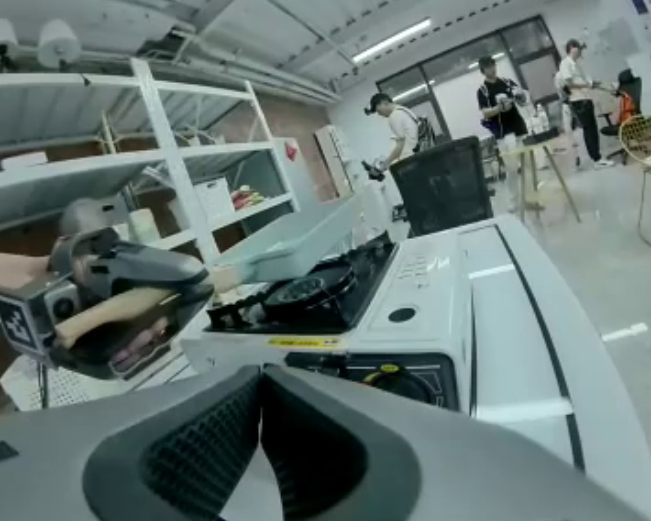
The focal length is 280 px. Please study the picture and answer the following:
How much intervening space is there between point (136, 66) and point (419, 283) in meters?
1.619

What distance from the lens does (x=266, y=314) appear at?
0.347m

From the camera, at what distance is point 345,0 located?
96.52 inches

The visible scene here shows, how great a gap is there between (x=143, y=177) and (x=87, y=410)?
5.750 feet

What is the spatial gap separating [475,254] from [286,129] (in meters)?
3.842

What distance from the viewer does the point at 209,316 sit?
0.343 m

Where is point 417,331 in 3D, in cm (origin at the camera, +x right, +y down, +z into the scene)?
(6.9, 5.2, 20.8)

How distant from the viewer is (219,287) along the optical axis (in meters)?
0.246

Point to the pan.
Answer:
(308, 233)

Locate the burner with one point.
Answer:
(308,292)

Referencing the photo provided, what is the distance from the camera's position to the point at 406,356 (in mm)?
192

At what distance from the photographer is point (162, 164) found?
114.2 centimetres

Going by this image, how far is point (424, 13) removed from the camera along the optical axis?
324.9cm

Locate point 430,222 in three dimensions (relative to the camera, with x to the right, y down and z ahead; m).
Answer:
(0.619, -0.211, 1.628)

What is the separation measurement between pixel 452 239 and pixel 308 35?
3885 mm

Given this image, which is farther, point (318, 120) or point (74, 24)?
point (318, 120)

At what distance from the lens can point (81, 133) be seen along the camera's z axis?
3.730 ft

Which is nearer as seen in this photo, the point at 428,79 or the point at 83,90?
the point at 83,90
